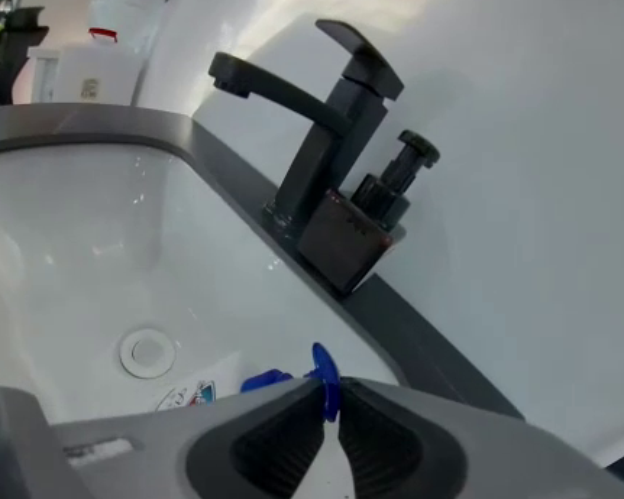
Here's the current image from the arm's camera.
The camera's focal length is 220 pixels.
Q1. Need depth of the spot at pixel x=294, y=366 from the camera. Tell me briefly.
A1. About 7.1 inches.

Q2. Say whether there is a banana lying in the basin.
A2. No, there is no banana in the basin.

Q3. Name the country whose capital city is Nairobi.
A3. Kenya

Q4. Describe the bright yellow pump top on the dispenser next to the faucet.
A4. The pump top on the dispenser is black, not yellow.

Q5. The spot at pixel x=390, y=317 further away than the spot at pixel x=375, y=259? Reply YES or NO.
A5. YES

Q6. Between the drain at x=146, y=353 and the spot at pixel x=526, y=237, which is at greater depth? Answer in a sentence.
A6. It's the drain at x=146, y=353.

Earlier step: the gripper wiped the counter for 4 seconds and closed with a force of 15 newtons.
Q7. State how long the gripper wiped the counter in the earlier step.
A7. 4 seconds

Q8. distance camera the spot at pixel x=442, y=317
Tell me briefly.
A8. Depth: 8.7 inches.

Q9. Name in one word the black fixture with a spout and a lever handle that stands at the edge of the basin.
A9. Faucet

